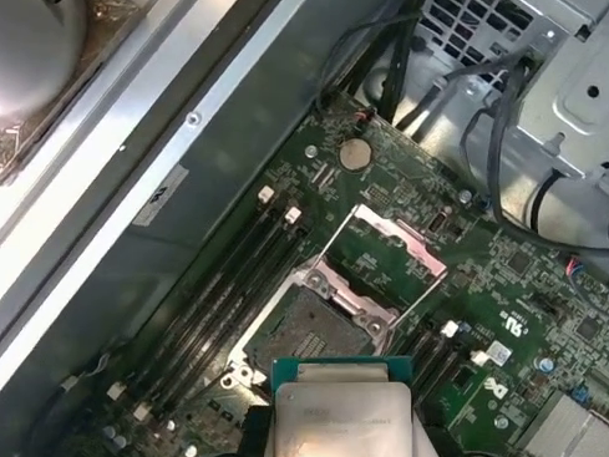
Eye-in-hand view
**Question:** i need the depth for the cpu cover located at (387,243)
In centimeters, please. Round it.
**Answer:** 31 centimeters

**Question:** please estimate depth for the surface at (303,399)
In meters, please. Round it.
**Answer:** 0.15 meters

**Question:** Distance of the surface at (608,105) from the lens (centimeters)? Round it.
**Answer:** 23 centimeters

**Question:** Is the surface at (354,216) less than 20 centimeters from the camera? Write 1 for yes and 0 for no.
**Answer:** 0

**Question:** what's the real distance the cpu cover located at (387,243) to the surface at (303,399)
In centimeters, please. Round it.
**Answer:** 17 centimeters

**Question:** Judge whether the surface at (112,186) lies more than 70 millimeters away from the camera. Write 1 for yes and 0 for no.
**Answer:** 1

